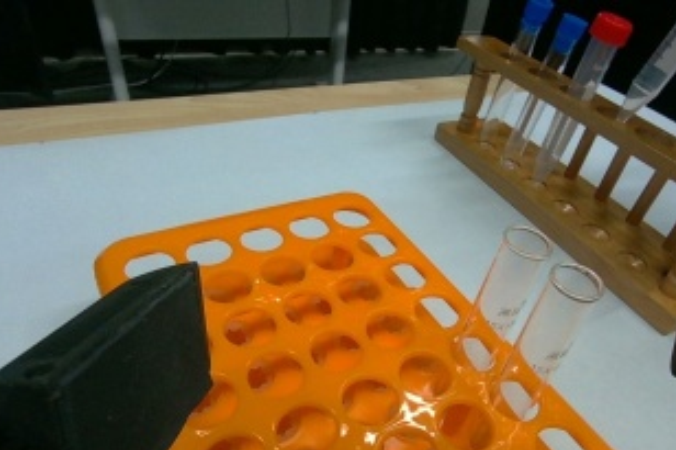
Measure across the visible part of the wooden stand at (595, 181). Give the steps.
True size ≈ 8.6 cm
Opposite edges: (561, 245), (629, 119)
Size in the image = sqrt((629 - 561)^2 + (245 - 119)^2) = 143 px
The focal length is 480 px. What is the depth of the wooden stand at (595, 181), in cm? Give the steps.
Distance = focal length * true size / size in the image = 480 * 8.6 / 143 = 28.9 cm
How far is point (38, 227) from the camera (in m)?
0.26
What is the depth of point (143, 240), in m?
0.19
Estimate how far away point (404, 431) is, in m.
0.15
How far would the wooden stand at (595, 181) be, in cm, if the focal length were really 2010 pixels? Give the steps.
Distance = focal length * true size / size in the image = 2010 * 8.6 / 143 = 120.9 cm
